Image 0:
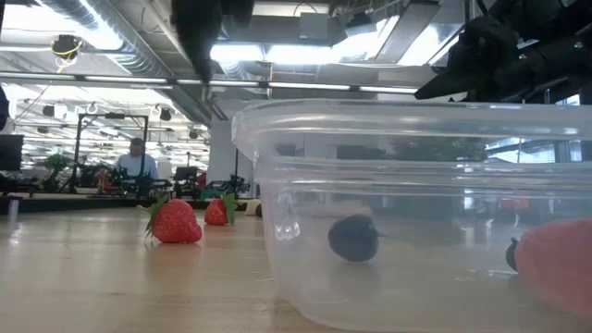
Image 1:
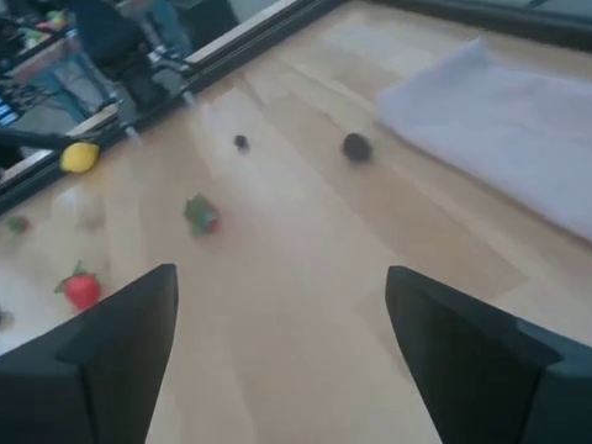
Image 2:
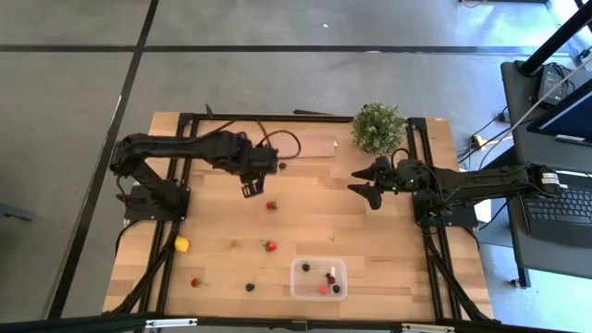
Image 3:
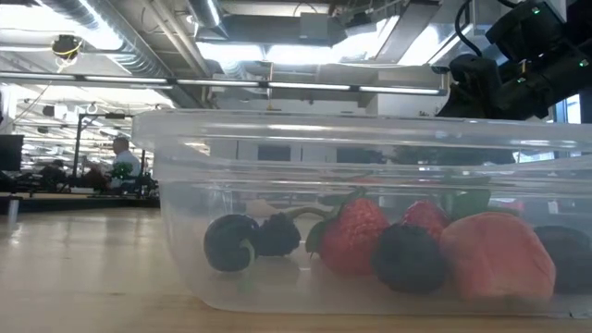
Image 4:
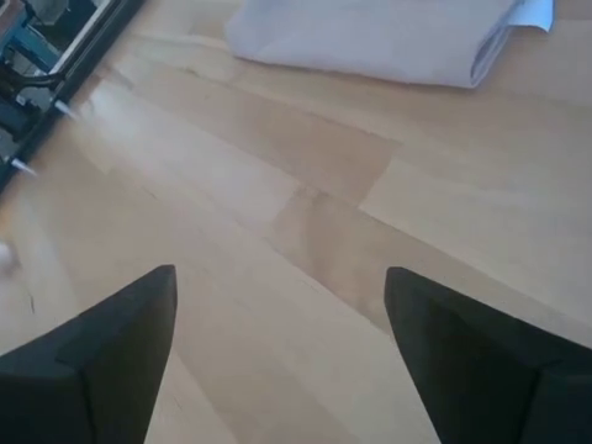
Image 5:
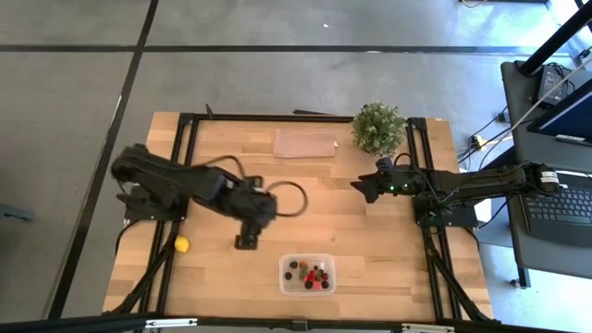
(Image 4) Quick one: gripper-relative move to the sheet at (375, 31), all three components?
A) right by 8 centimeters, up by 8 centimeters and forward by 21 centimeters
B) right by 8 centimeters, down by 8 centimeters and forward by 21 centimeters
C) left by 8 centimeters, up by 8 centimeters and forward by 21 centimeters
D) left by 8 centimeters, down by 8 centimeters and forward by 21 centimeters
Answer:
A
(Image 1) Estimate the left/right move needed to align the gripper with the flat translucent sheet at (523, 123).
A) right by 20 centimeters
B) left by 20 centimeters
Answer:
A
